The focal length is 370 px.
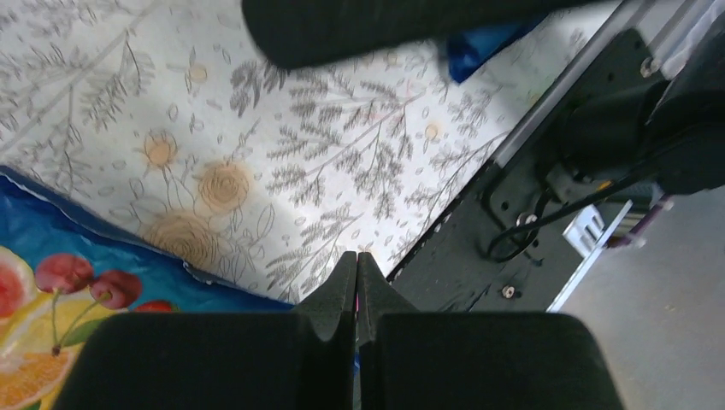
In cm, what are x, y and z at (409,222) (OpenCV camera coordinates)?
(3.1, 0.9, 25.0)

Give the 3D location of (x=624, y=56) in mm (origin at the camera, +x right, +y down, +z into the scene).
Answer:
(209, -123, 292)

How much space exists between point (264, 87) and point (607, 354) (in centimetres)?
21.8

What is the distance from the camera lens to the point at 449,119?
0.837 feet

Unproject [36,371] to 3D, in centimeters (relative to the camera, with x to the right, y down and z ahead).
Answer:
(-13.9, 6.9, 15.4)

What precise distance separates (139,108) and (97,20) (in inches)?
1.87

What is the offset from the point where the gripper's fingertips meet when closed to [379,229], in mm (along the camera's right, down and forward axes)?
(12, -5, 94)

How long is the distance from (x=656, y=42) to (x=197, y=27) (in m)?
0.36

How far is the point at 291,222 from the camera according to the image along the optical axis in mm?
225

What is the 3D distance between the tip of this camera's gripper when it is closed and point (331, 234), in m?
0.09

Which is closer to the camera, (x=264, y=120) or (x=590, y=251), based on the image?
(x=264, y=120)

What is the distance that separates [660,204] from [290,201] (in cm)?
32.0

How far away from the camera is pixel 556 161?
27.3cm

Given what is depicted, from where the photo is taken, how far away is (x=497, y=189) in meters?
0.26

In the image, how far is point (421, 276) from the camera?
0.25m

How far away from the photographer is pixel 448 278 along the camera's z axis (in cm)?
26.1

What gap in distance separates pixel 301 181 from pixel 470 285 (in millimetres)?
142

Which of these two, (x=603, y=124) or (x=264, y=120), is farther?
(x=603, y=124)

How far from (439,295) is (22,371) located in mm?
223

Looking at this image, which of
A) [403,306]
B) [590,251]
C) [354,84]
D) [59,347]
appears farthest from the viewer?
[590,251]

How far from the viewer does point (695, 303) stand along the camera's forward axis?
13.65 inches

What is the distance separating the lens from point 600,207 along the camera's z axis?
12.00 inches

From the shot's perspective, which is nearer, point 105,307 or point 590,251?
point 105,307

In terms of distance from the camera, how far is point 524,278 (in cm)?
27.9

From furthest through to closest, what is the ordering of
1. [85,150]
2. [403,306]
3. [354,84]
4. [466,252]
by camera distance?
[466,252] > [354,84] > [85,150] > [403,306]

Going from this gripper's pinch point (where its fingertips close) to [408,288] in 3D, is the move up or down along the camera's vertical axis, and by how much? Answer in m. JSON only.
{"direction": "down", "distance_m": 0.035}

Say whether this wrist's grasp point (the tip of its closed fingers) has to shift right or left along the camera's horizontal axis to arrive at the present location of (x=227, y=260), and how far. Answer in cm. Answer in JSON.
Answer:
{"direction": "left", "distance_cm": 7.8}
